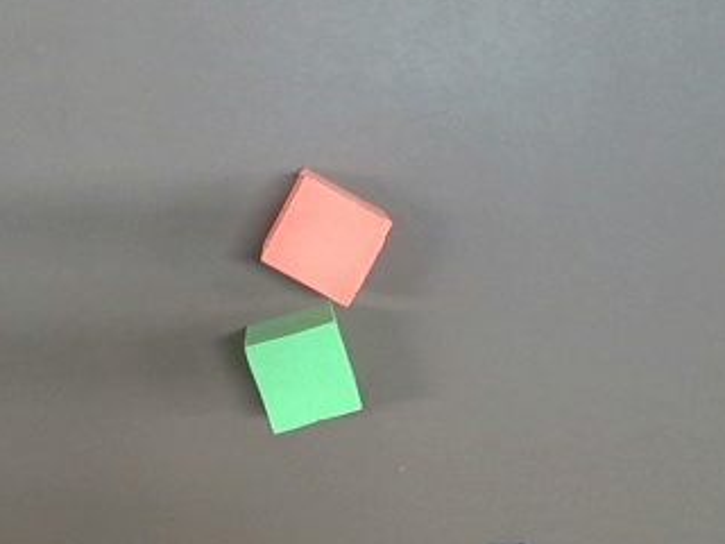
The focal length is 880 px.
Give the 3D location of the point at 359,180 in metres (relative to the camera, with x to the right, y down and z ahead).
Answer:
(-0.003, -0.061, 0.581)

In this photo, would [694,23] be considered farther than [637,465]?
No

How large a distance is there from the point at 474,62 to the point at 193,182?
0.654ft

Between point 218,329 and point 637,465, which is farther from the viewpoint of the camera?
point 637,465

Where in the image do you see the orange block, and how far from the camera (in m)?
(327, 236), 0.530 m

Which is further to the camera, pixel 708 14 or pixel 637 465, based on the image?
pixel 637 465

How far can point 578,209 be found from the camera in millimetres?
595

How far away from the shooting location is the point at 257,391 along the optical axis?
0.60 m

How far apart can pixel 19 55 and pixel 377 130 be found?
0.785 feet

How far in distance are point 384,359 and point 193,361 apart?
0.13 m

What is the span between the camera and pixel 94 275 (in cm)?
58.2

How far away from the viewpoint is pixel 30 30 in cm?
54.8

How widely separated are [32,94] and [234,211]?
15.3 centimetres

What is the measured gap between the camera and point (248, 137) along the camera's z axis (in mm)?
571

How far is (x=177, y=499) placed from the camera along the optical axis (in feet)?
2.03

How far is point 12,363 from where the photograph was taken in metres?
0.59

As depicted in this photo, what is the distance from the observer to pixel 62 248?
577 mm

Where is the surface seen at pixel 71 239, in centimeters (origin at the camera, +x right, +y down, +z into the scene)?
(-19.7, -2.2, 57.7)
